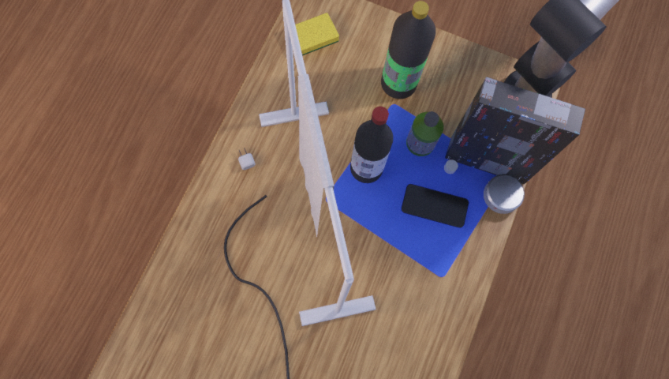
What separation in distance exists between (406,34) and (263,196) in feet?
1.533

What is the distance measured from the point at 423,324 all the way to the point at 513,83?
1.965ft

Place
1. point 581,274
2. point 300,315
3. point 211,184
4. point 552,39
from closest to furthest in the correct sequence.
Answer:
1. point 552,39
2. point 300,315
3. point 211,184
4. point 581,274

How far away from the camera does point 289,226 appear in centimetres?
135.1

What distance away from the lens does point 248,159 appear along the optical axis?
1369 millimetres

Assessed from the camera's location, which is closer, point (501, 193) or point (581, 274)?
point (501, 193)

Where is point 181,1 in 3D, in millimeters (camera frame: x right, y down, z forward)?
(-577, -711, 2305)

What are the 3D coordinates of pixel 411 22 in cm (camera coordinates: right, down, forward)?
(15.0, -32.6, 119.1)

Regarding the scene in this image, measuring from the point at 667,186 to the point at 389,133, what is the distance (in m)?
1.442

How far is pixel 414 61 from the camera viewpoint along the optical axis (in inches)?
50.34

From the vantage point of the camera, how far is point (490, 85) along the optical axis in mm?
1128

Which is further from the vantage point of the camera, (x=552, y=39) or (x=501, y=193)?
(x=501, y=193)

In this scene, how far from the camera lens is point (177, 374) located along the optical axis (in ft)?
4.110

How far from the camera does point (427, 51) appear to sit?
49.61 inches

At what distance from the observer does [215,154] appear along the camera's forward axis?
1394 mm

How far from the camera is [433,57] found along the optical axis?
1.485m

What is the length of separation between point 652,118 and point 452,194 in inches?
49.56

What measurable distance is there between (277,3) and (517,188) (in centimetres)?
134.5

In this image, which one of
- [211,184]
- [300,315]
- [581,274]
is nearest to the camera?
[300,315]

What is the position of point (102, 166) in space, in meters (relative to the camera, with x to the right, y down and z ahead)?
(-0.800, -0.080, 2.106)

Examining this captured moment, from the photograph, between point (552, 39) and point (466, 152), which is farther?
point (466, 152)

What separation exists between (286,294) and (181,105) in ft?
3.651

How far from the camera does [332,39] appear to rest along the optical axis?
1.462m
